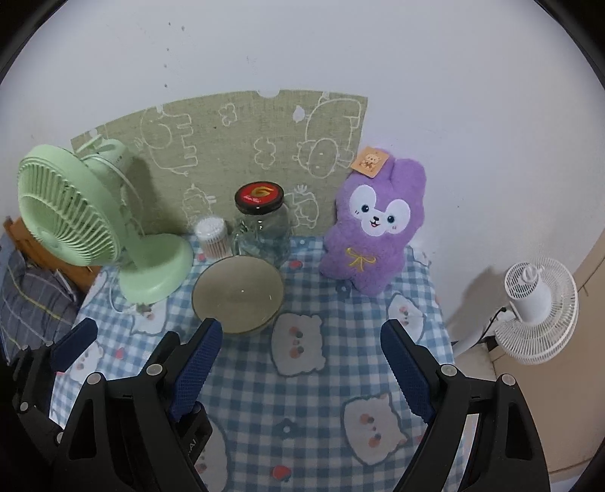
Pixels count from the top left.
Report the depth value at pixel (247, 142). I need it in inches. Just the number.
12.8
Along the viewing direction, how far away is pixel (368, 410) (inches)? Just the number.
10.0
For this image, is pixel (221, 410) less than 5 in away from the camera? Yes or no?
No
